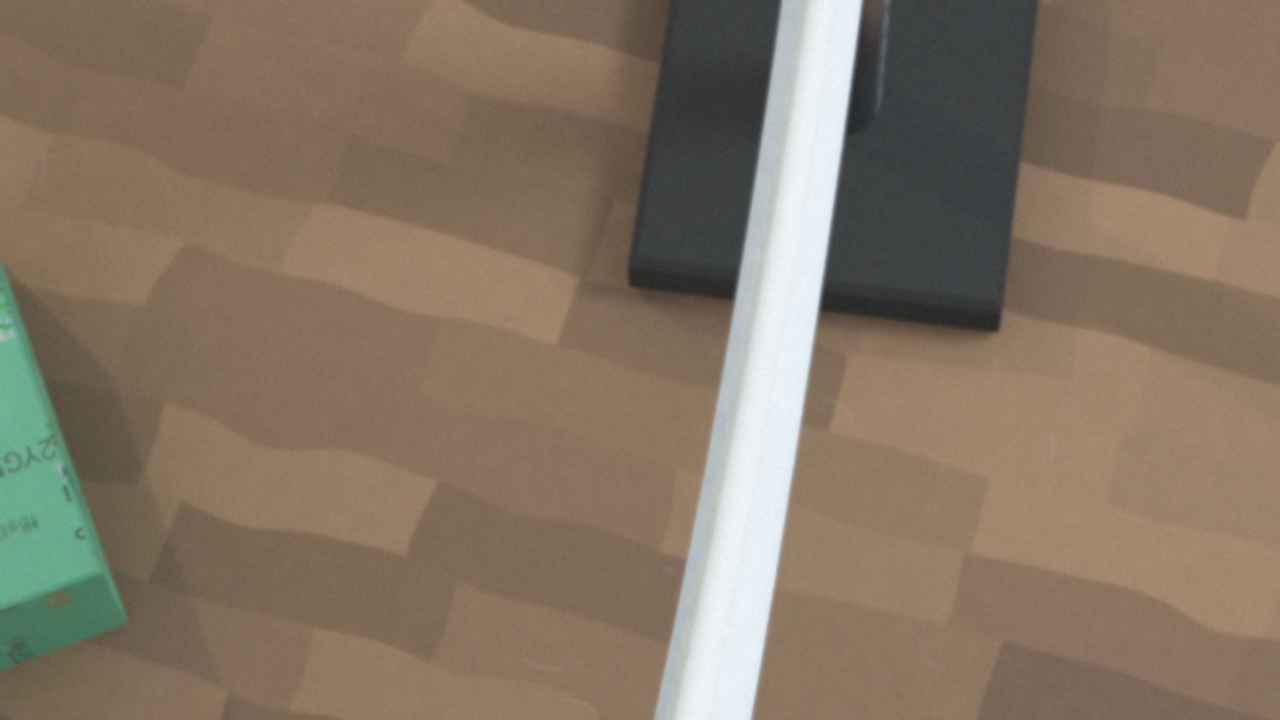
Hey, which is nearer the camera, the point at x=841, y=42 or the point at x=879, y=102?
=> the point at x=841, y=42
How far is the point at x=891, y=45 from where the picture was taken? I need it in inches.
=> 31.0 inches
Where along the depth axis is the point at x=869, y=654, counting from the camera? I need it in inches.
=> 29.4 inches
The point at x=291, y=219 — depth? I need it in inches.
=> 31.1 inches
Work out how far the point at x=982, y=216 is from the camera's viewpoint. I need it in inches.
=> 30.3 inches
Would you say the point at x=532, y=591 sits under 10 inches away from the camera? Yes or no?
=> no
